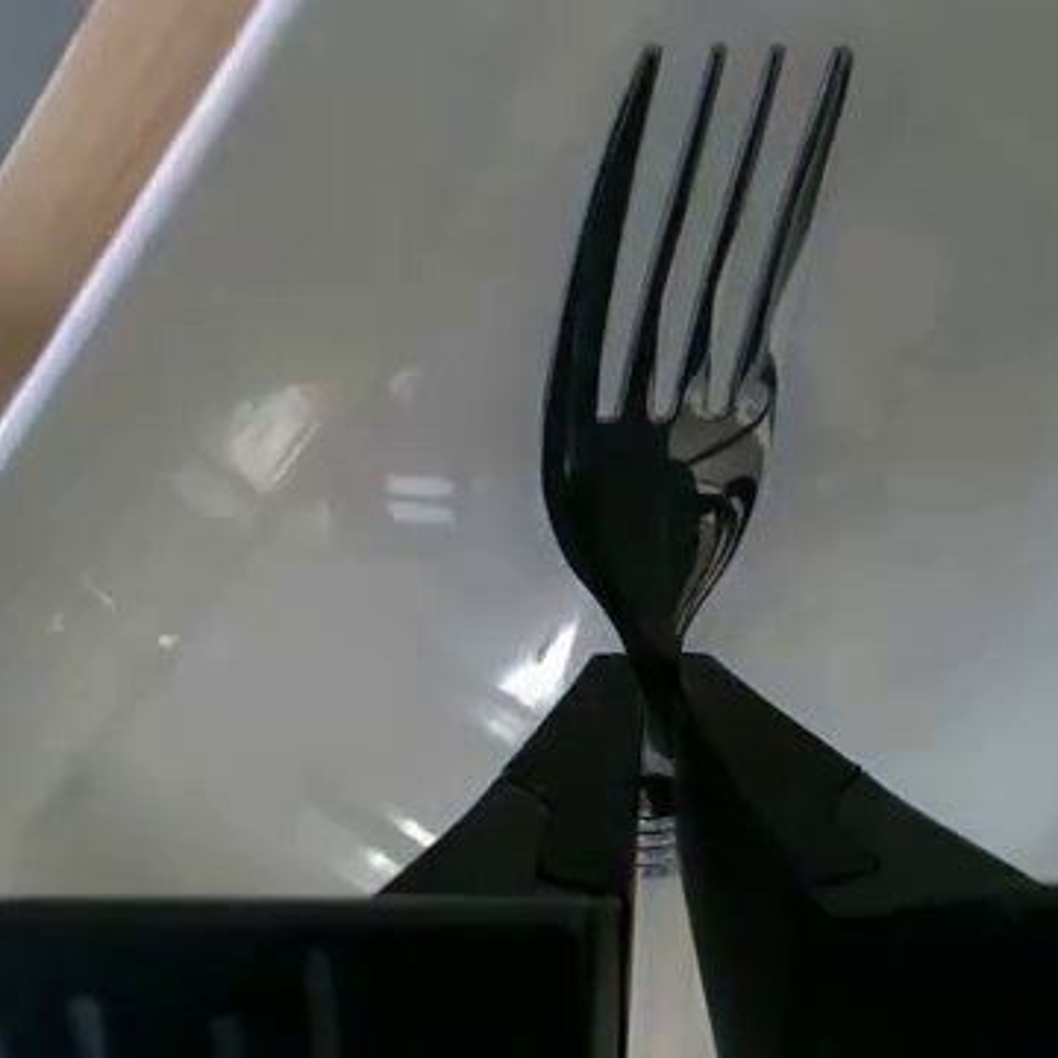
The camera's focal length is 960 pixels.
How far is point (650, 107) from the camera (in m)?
0.112
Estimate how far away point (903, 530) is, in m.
0.128
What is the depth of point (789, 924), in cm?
6.3
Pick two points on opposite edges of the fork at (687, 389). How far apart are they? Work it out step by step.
Real span ≈ 2.8 cm
Endpoints: (554, 361), (773, 408)
Apparent span = √((773 − 554)² + (408 − 361)²) = 224 px
